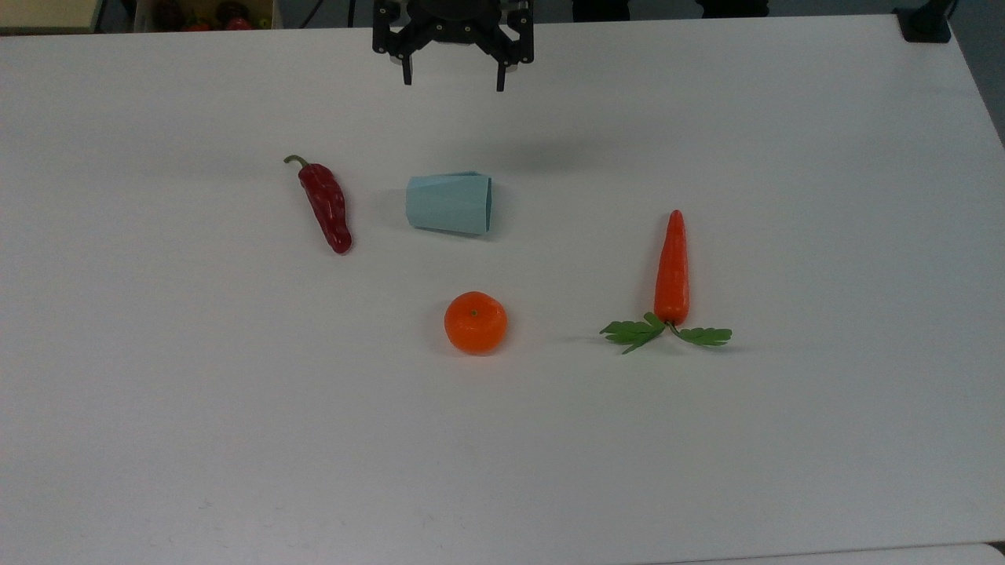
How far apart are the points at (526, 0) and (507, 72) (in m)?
0.079
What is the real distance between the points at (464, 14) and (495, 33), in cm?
7.3
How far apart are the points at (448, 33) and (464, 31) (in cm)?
2.0
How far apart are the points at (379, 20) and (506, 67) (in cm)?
13.0
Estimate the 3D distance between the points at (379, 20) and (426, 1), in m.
0.066
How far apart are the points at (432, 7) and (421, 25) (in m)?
0.050
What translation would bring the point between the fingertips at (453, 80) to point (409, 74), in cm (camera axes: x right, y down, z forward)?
-4.3, -0.2, -1.5
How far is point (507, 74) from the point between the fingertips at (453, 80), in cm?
5.9
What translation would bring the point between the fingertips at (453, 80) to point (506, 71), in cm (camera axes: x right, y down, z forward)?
5.4, -0.2, -2.5
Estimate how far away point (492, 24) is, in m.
0.633
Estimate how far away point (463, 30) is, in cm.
62.8
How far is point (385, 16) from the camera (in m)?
0.627
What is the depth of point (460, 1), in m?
0.579
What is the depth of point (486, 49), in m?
0.651
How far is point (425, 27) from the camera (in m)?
0.635
